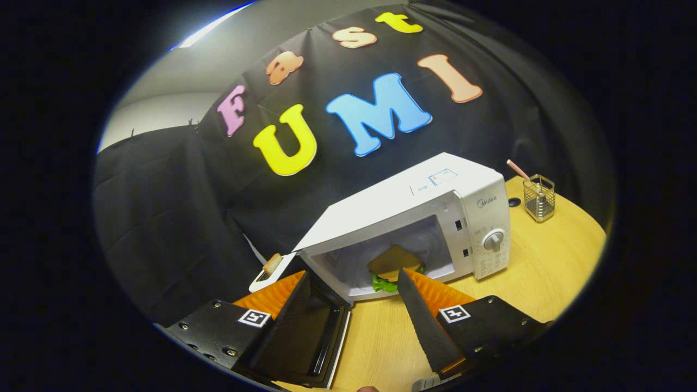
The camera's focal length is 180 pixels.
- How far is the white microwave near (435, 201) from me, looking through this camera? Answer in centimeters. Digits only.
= 23.3
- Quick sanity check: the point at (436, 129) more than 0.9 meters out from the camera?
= No.
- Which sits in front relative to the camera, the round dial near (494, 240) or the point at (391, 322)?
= round dial near (494, 240)
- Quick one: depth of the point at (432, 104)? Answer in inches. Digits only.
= 20.5
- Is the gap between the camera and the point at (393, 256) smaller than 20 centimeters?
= No.
